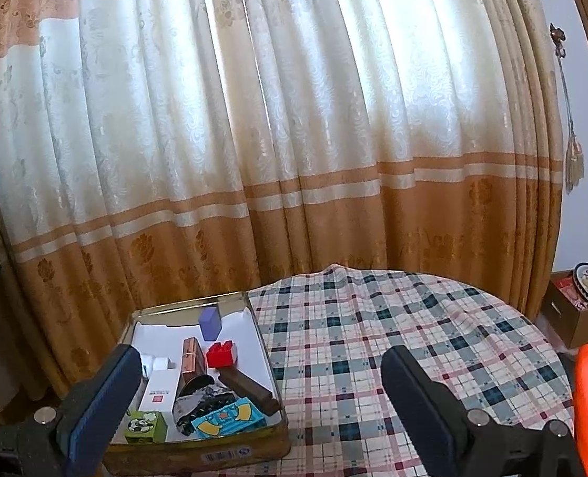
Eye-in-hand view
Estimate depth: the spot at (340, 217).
29.8 inches.

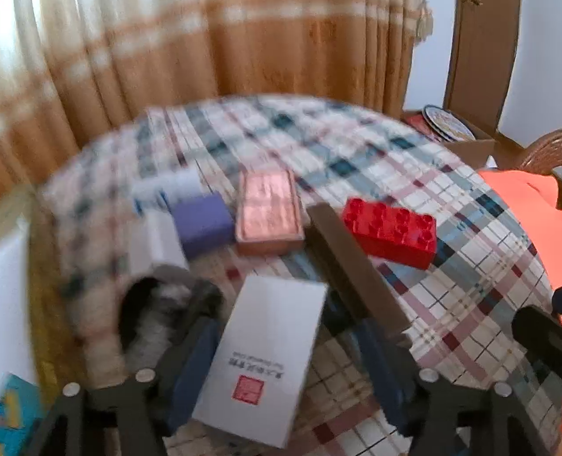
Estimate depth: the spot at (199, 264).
6.8 inches.

